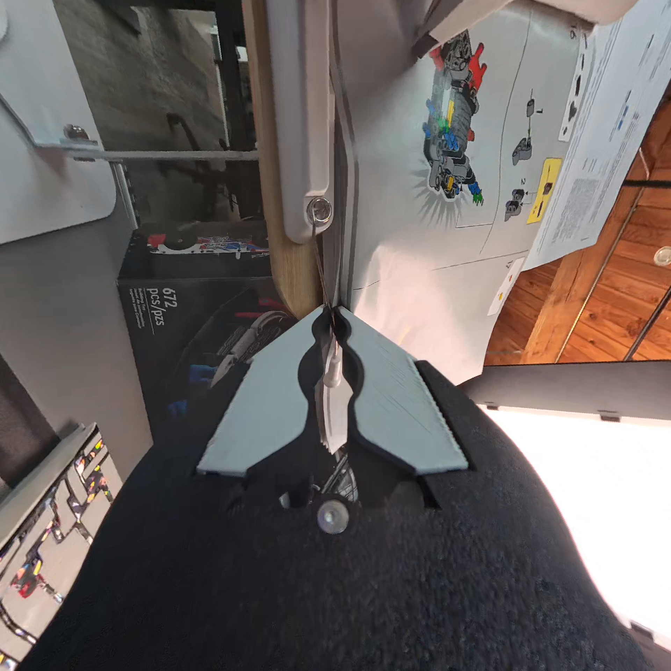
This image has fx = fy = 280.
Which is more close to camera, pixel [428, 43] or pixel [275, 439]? pixel [275, 439]
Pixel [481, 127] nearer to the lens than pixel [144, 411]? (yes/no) Yes
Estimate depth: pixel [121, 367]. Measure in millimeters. 236
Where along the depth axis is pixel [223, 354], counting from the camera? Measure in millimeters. 255
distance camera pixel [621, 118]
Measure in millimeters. 255
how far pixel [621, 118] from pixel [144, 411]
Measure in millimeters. 514
